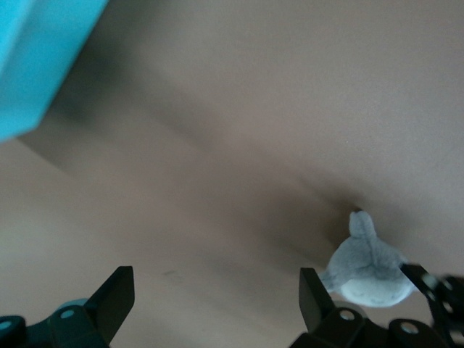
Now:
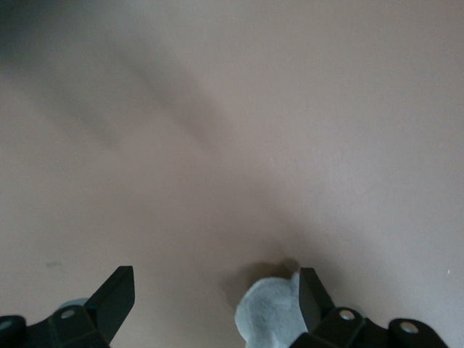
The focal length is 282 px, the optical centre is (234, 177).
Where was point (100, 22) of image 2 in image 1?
[171, 60]
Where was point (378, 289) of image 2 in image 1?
out of view
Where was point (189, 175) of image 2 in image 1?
[272, 173]
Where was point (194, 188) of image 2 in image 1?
[279, 183]
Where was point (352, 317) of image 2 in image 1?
on the gripper
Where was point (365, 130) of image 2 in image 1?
[438, 89]
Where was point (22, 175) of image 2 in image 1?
[132, 203]
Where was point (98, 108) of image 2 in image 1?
[183, 133]
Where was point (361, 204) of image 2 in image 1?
[446, 163]
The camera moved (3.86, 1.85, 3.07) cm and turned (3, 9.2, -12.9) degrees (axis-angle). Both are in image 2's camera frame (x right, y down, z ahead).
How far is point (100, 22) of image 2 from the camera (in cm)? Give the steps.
Match in image 1: (171, 60)
Lens distortion: small
Corrected for the turn = (171, 60) rotated by (-3, -9.2, 12.9) degrees = (151, 56)
Disparity in x = 151 - 100 = 51 px
Pixels from centre = 151 - 234 = -83 px
Depth = (focal length * move right - pixels from centre * move ahead) / disparity = (282 * 3.86 - (-83) * 3.07) / 51 = (1088.52 - (-254.81)) / 51 = 1343.33 / 51 = 26.3 cm
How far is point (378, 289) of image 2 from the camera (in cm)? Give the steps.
Match in image 1: out of view, so can't triangulate
Depth ≈ 35.2 cm
